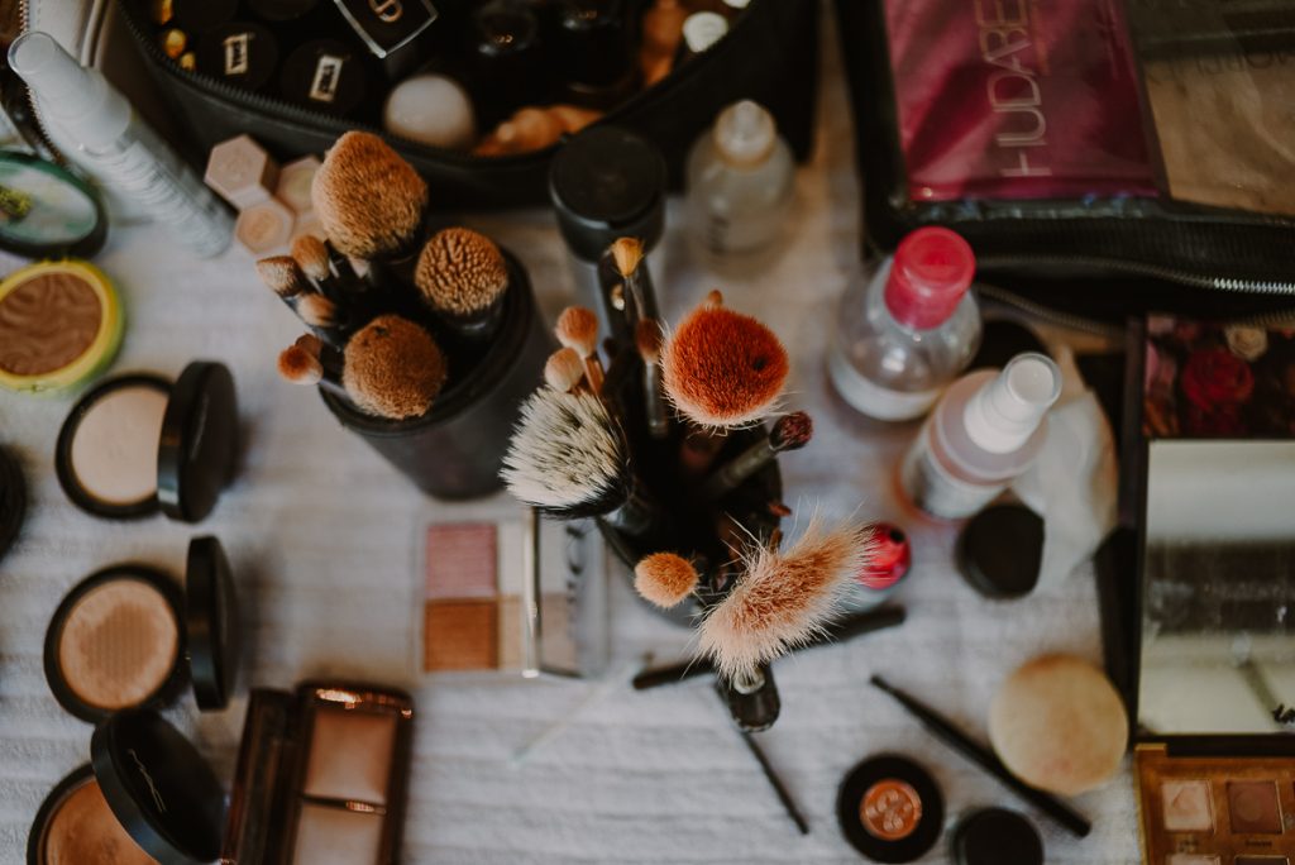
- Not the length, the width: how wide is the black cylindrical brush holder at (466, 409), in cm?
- about 7.8 cm
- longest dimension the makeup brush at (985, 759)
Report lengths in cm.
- about 11.4 cm
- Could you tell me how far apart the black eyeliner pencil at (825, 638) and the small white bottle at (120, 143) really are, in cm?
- about 37.2 cm
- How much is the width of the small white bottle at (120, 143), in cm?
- about 3.2 cm
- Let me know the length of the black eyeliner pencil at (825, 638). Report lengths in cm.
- about 12.4 cm
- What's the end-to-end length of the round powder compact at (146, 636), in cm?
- about 9.1 cm
